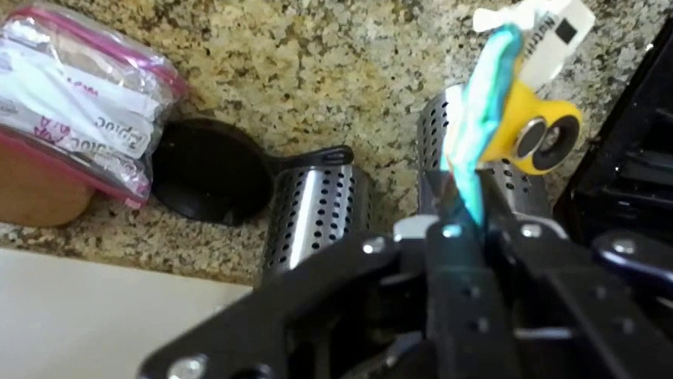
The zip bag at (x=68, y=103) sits 0.531m from the camera.
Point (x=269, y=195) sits 0.665m from the camera.
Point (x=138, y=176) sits 0.574m from the camera.
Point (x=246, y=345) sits 0.092m from the camera.
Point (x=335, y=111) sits 0.607m from the camera.
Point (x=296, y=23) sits 0.537m from the camera.
